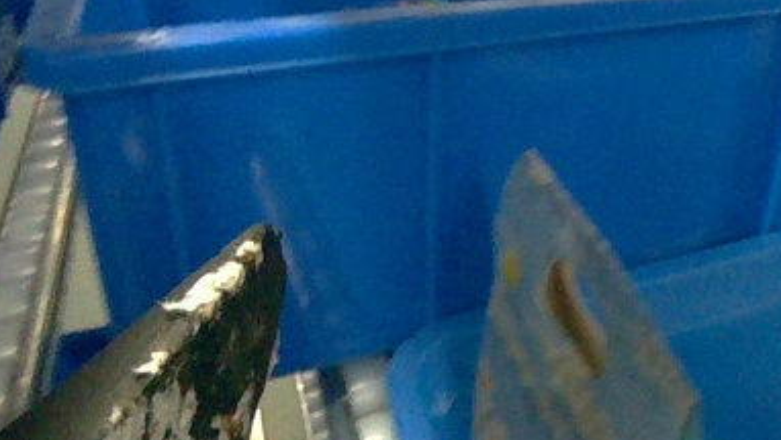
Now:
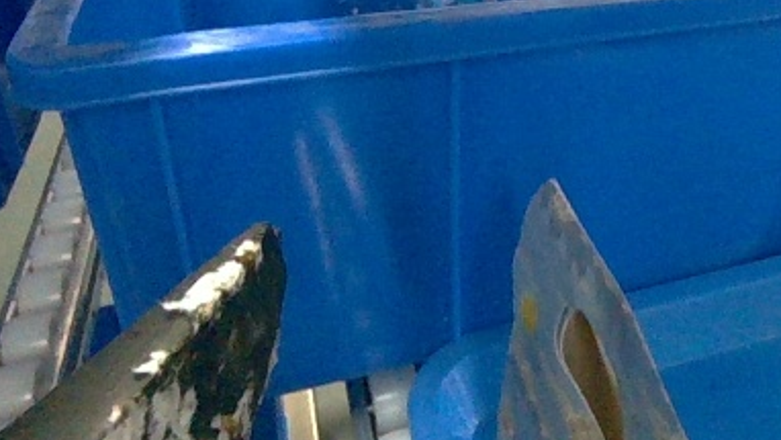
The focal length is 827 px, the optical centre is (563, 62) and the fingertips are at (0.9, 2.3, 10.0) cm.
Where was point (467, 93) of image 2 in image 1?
[442, 85]
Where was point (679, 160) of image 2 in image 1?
[634, 152]
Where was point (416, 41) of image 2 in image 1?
[398, 35]
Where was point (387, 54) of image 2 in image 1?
[373, 46]
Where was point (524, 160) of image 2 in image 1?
[494, 152]
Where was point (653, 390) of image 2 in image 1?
[631, 306]
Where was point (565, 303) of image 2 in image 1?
[546, 254]
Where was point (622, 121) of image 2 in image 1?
[582, 114]
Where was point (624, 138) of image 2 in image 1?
[584, 130]
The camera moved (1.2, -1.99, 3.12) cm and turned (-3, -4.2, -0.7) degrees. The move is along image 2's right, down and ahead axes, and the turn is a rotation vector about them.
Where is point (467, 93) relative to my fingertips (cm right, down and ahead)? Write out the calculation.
Same point in image 1: (442, 85)
Lens distortion: small
Corrected for the turn = (442, 85) rotated by (3, 4.2, 0.7) degrees = (503, 41)
Disparity in y = 41 - 93 = -52 px
Pixels from centre = 41 - 62 = -21 px
Depth = (focal length * move down - pixels from centre * move ahead) / disparity = (827 * (-1.99) - (-21) * 3.12) / (-52) = (-1645.73 - (-65.52)) / (-52) = -1580.21 / (-52) = 30.4 cm
Right of the camera = (x - centre x) * depth / focal length = (467 - 563) * 30.4 / 827 = -3.5 cm
Down from the camera = (y - centre y) * depth / focal length = (93 - 62) * 30.4 / 827 = 1.1 cm
From the fingertips = (right, down, depth) - fingertips = (-3.5, 1.1, 30.4) - (0.9, 2.3, 10.0) = (-4.4, -1.2, 20.4) cm
If I closed now, would that point be between the fingertips? no
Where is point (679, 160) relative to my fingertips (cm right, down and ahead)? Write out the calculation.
Same point in image 1: (634, 152)
Lens distortion: small
Corrected for the turn = (634, 152) rotated by (3, 4.2, 0.7) degrees = (694, 110)
Disparity in y = 110 - 160 = -50 px
Pixels from centre = 110 - 62 = 48 px
Depth = (focal length * move down - pixels from centre * move ahead) / disparity = (827 * (-1.99) - 48 * 3.12) / (-50) = (-1645.73 - 149.76) / (-50) = -1795.49 / (-50) = 35.9 cm
Right of the camera = (x - centre x) * depth / focal length = (679 - 563) * 35.9 / 827 = 5.0 cm
Down from the camera = (y - centre y) * depth / focal length = (160 - 62) * 35.9 / 827 = 4.3 cm
From the fingertips = (right, down, depth) - fingertips = (5.0, 4.3, 35.9) - (0.9, 2.3, 10.0) = (4.1, 2.0, 25.9) cm
If I closed now, would that point be between the fingertips? no
